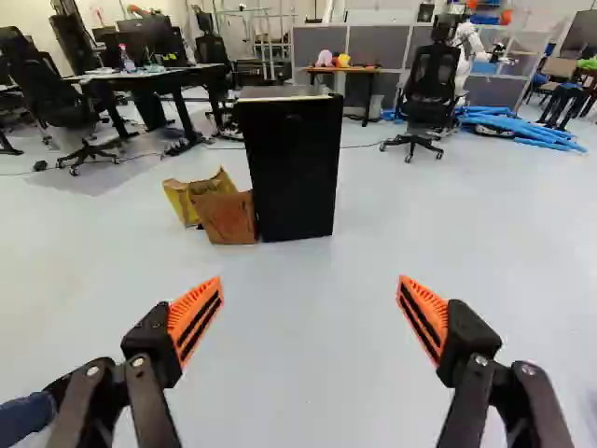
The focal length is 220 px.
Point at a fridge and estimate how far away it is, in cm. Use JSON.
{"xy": [294, 174], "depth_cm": 111.3}
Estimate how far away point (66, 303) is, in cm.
104.1
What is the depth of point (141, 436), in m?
0.076
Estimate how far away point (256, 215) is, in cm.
137.1
